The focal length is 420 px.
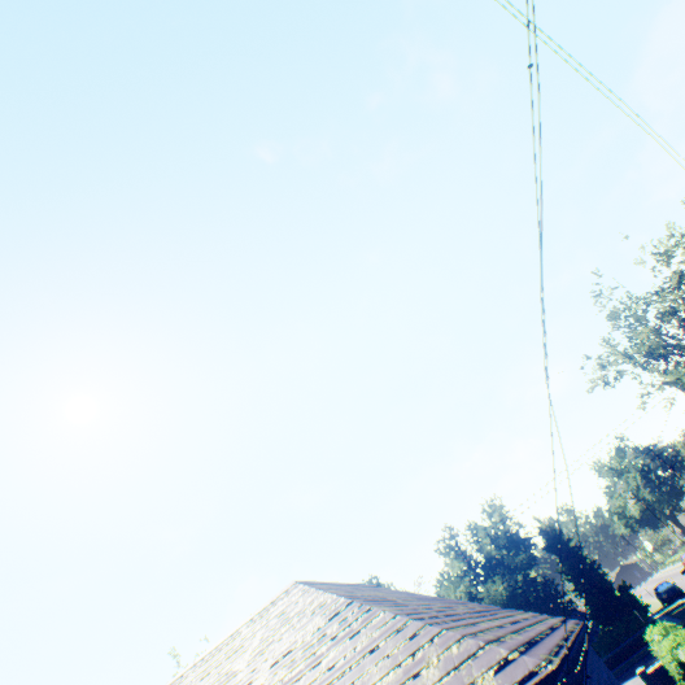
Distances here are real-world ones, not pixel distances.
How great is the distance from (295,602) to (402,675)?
536 cm

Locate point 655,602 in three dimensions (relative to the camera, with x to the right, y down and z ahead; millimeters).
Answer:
(37197, 30831, 49335)

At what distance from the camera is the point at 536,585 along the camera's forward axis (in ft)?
121

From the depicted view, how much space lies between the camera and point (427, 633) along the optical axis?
20.4 ft

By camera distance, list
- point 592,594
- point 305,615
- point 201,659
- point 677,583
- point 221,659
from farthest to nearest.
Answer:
point 677,583, point 592,594, point 201,659, point 221,659, point 305,615

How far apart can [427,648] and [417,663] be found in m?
0.24

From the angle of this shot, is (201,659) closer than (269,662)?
No

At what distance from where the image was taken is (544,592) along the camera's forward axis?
34.1 m

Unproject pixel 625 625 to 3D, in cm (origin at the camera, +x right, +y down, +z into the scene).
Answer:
(2133, 2129, 3135)

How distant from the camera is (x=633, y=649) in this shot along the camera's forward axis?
29729 millimetres

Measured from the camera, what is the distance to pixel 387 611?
739 centimetres

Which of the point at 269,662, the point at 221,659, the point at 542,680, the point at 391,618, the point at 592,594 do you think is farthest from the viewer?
the point at 592,594

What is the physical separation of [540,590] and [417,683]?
37.1 meters

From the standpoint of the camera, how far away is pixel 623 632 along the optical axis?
101 feet

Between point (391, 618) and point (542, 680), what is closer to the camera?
point (542, 680)

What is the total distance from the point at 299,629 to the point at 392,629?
328cm

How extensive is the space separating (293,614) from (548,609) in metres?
32.1

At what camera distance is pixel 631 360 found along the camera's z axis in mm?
40572

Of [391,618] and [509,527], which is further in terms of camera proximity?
[509,527]

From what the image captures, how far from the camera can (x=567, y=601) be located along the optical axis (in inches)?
1283

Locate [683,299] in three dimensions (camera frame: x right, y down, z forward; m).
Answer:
(32.28, -4.09, 38.64)

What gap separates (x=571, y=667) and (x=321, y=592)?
19.4ft

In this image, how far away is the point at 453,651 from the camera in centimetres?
557
